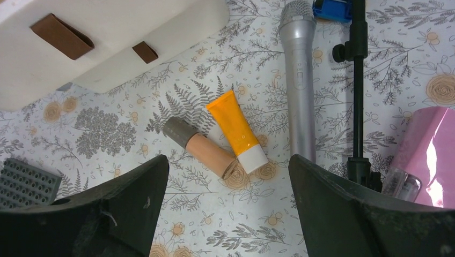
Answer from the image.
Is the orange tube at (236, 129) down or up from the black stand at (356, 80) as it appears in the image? down
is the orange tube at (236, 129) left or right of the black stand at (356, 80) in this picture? left
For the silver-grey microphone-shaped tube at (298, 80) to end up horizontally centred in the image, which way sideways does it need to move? left
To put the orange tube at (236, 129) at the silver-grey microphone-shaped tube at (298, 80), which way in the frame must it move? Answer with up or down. up
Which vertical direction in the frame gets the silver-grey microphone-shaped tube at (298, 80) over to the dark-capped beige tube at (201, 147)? down
